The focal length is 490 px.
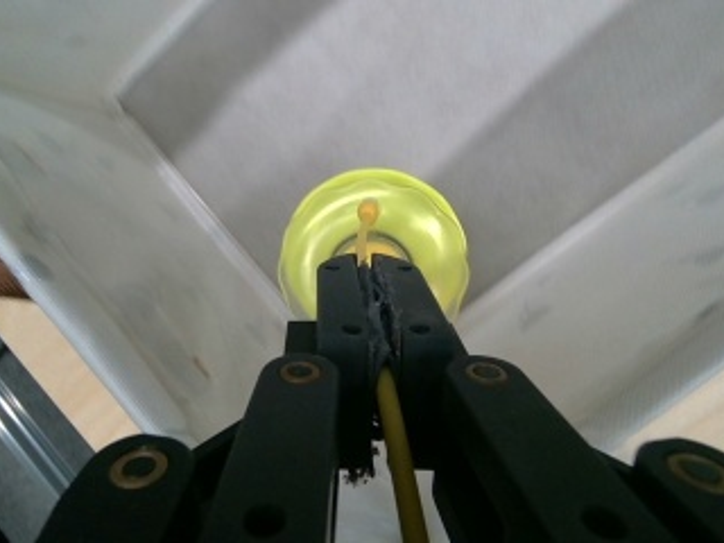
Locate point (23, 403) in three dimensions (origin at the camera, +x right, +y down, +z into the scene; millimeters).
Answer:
(-788, 309, 1074)

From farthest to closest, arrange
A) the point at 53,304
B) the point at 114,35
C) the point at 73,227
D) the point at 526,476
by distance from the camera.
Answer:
the point at 114,35
the point at 73,227
the point at 53,304
the point at 526,476

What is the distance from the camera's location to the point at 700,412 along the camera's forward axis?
12.60 inches

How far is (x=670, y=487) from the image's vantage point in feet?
0.192

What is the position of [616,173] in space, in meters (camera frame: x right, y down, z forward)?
(0.151, -0.059, 0.305)

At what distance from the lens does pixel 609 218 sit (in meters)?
0.305

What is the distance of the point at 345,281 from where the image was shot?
123 mm

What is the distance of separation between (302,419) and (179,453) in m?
0.016

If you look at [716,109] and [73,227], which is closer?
[73,227]

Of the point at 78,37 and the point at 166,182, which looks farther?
the point at 166,182

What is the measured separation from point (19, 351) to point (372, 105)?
1.058 feet

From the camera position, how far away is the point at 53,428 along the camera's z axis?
1.075m

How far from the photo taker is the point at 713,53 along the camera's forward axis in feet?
0.970

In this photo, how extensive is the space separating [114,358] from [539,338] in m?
0.174

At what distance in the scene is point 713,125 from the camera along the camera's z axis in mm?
298

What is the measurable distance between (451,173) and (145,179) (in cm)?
18.9

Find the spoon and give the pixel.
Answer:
(374, 240)

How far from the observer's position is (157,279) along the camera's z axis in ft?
0.695
